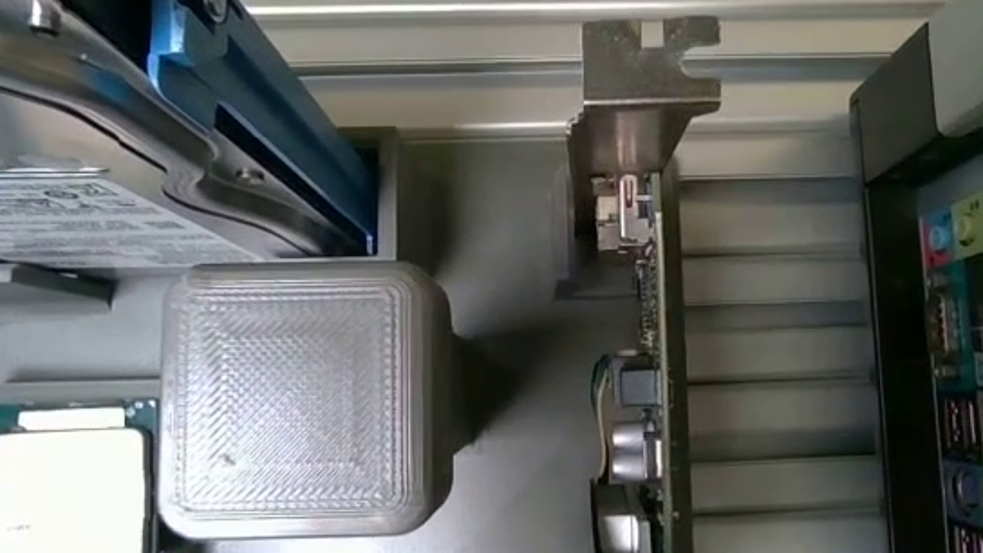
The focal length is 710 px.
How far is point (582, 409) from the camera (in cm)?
21.2
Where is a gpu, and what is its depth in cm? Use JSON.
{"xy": [645, 420], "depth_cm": 14.1}
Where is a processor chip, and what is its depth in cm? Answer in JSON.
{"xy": [64, 501], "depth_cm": 19.0}
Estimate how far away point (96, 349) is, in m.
0.208
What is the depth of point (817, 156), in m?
0.226
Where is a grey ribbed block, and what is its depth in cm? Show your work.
Pixel: (308, 394)
Endpoints: (162, 402), (452, 397)
Span in the image = sqrt((452 - 162)^2 + (402 - 397)^2) = 290 px
Real span: about 2.9 cm
Distance from the camera = focal length * real span / span in the image = 710 * 2.9 / 290 = 7.1 cm
